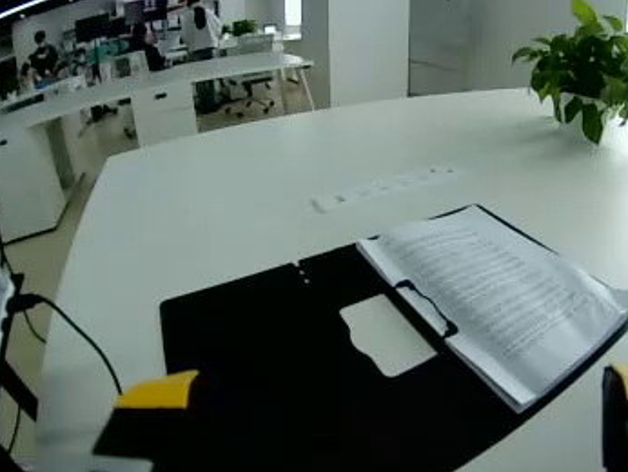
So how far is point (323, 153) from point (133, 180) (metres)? about 0.449 m
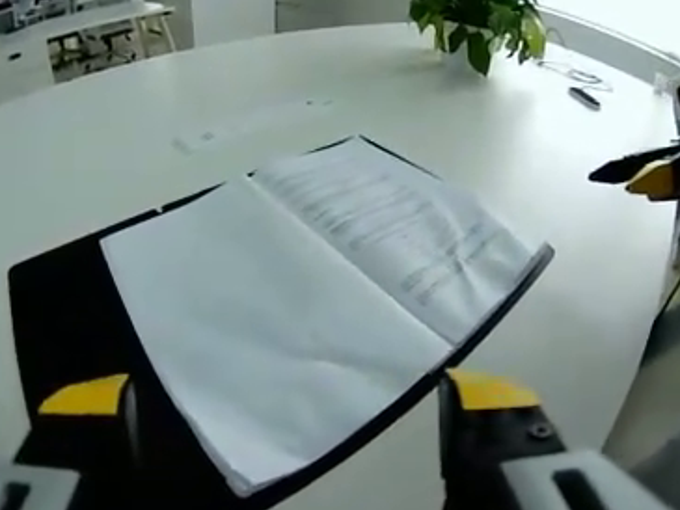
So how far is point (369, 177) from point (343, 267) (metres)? about 0.156 m
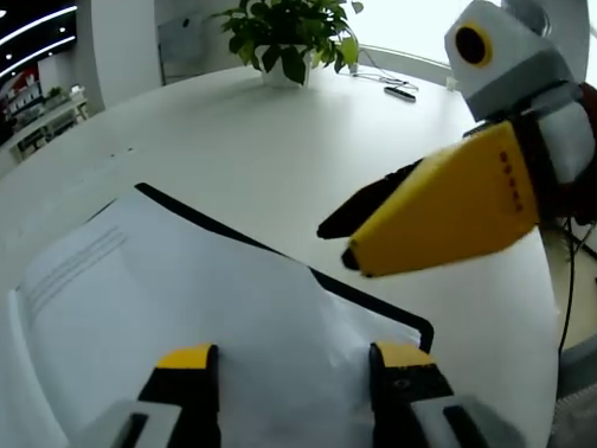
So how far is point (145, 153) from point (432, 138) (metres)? about 0.482 m
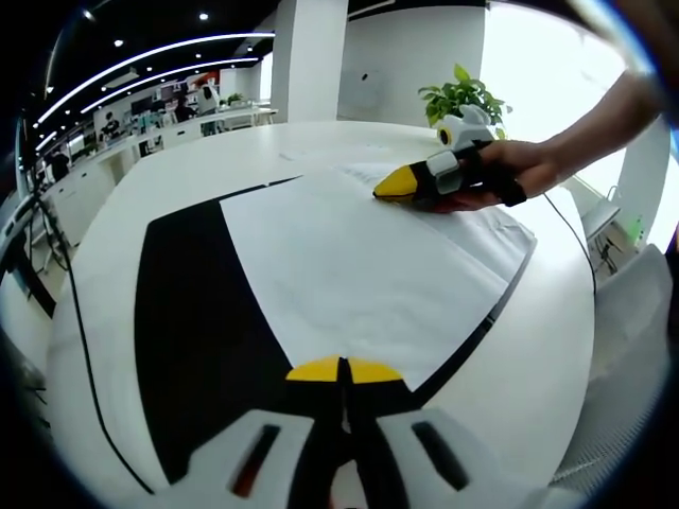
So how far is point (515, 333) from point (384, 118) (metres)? about 3.229 m
